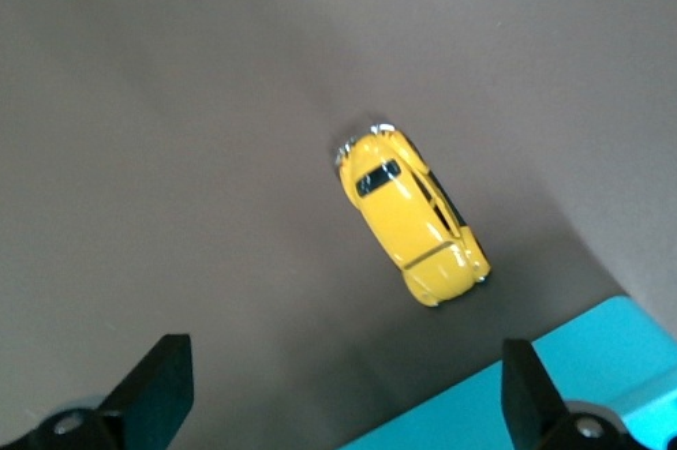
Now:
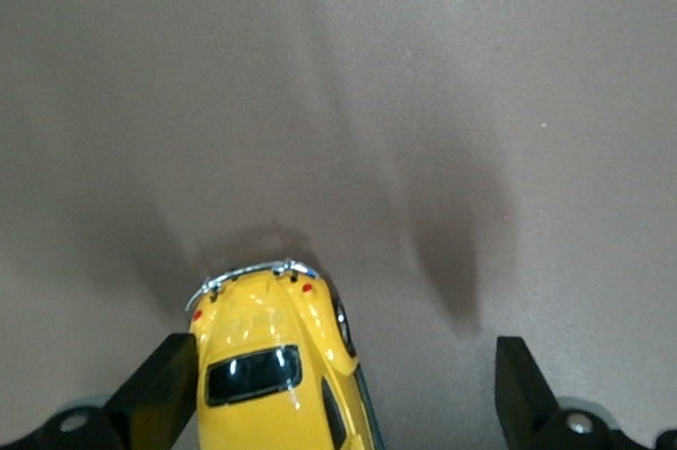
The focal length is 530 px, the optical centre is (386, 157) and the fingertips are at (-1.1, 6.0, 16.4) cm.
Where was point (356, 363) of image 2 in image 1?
[429, 168]
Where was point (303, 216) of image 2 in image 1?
[376, 101]
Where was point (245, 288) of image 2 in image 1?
[360, 144]
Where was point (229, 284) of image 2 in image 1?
[352, 147]
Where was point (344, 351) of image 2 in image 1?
[420, 162]
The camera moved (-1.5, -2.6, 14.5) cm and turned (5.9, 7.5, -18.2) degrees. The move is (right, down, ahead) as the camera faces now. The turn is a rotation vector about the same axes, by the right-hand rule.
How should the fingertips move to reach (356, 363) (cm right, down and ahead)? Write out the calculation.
In image 1: (429, 168)
Lens distortion: small
Without the rotation = (429, 168) rotated by (-5.9, -7.5, 18.2) degrees = (346, 224)
Disparity in y = 224 − 363 = -139 px
Pixels from centre = 224 − 157 = 67 px
Depth = (focal length × move down − pixels from centre × move ahead) ÷ disparity = (530 × (-2.6) − 67 × 14.5) ÷ (-139) = (-1378 − 971.5) ÷ (-139) = -2349.5 ÷ (-139) = 16.9 cm
Right of the camera = (x − centre x) × depth ÷ focal length = (356 − 386) × 16.9 ÷ 530 = -1.0 cm
Down from the camera = (y − centre y) × depth ÷ focal length = (363 − 157) × 16.9 ÷ 530 = 6.6 cm
Offset = (right, down, depth) − fingertips = (-1.0, 6.6, 16.9) − (-1.1, 6.0, 16.4) = (0.1, 0.6, 0.5) cm
Between the fingers? yes
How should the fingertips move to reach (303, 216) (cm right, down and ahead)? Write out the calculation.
In image 1: (376, 101)
Lens distortion: small
Without the rotation = (376, 101) rotated by (-5.9, -7.5, 18.2) degrees = (317, 143)
Disparity in y = 143 − 216 = -73 px
Pixels from centre = 143 − 157 = -14 px
Depth = (focal length × move down − pixels from centre × move ahead) ÷ disparity = (530 × (-2.6) − (-14) × 14.5) ÷ (-73) = (-1378 − (-203)) ÷ (-73) = -1175 ÷ (-73) = 16.1 cm
Right of the camera = (x − centre x) × depth ÷ focal length = (303 − 386) × 16.1 ÷ 530 = -2.5 cm
Down from the camera = (y − centre y) × depth ÷ focal length = (216 − 157) × 16.1 ÷ 530 = 1.8 cm
Offset = (right, down, depth) − fingertips = (-2.5, 1.8, 16.1) − (-1.1, 6.0, 16.4) = (-1.4, -4.2, -0.3) cm
Between the fingers? no
